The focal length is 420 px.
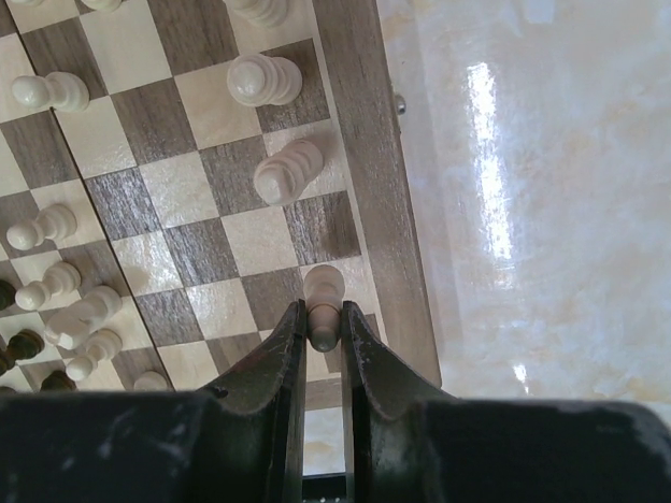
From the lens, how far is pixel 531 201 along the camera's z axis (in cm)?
20.1

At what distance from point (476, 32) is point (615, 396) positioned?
20.9cm

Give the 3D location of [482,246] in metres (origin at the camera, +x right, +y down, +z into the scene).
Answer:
(0.074, -0.002, 0.211)

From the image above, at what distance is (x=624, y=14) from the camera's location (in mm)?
170

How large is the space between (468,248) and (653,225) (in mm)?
87

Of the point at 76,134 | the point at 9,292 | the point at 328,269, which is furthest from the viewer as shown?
the point at 9,292

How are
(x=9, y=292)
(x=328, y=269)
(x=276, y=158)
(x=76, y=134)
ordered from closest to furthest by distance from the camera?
(x=276, y=158)
(x=328, y=269)
(x=76, y=134)
(x=9, y=292)

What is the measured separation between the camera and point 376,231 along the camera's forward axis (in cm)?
18.8

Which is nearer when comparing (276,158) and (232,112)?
(276,158)

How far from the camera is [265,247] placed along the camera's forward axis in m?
0.196

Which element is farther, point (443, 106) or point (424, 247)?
point (424, 247)

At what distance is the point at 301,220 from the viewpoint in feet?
0.623

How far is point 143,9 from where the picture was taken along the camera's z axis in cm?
16.5

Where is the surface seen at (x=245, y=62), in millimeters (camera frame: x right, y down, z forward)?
(-27, -56, 124)

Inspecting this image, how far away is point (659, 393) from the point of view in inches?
9.09

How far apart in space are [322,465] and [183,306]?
14.8cm

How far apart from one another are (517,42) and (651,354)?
177 millimetres

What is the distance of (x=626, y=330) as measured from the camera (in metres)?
0.219

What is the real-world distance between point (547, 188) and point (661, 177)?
0.050 meters

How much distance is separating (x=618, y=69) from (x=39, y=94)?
0.762 feet

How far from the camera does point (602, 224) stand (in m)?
0.201

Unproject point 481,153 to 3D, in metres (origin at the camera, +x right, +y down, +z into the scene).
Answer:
(0.068, -0.046, 0.195)

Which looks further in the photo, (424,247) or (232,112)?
(424,247)
